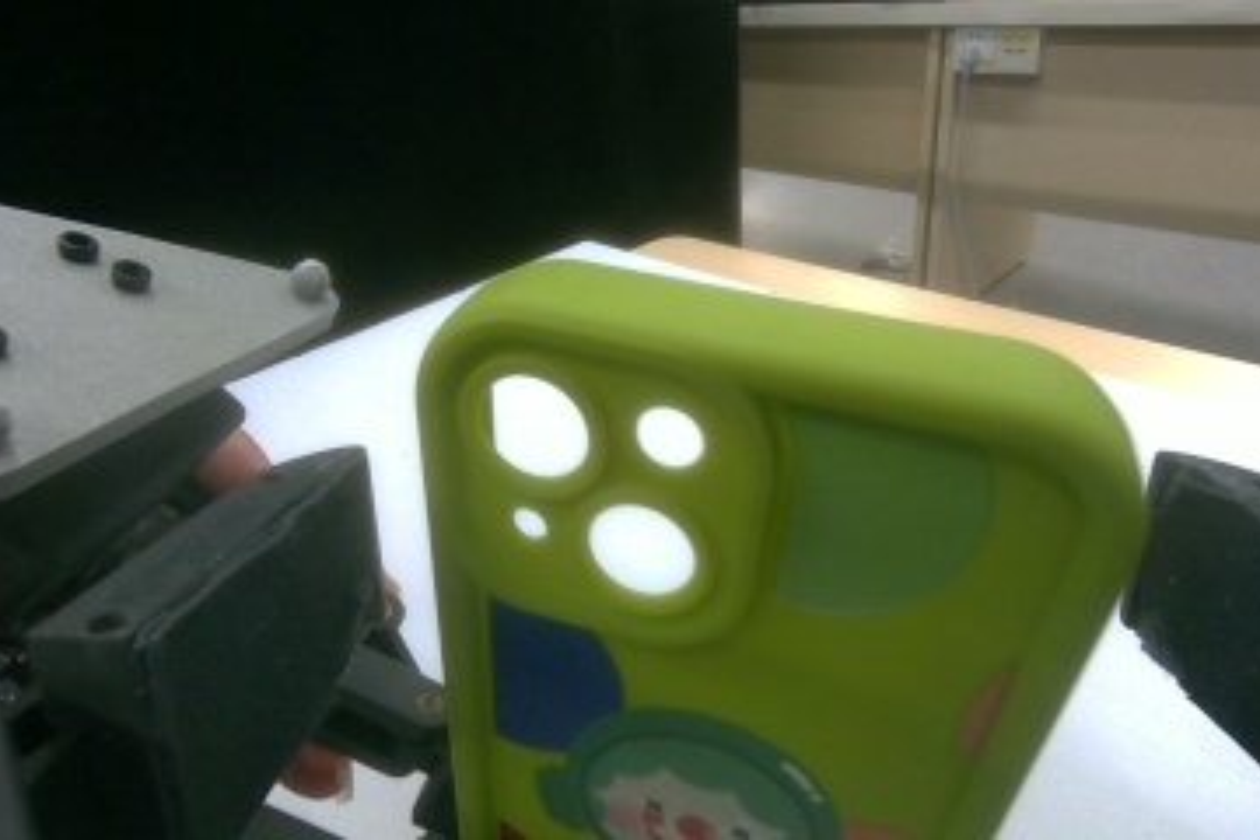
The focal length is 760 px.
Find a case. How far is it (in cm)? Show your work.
Position in the image: (778, 579)
Edge pixels: (435, 549), (1139, 549)
Span in the image = 1139 - 435 = 704 px
Physical span: about 7.8 cm
Distance from the camera = focal length * physical span / span in the image = 760 * 7.8 / 704 = 8.4 cm
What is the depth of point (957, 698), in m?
0.084
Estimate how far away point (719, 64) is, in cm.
135.6
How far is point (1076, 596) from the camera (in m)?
0.074
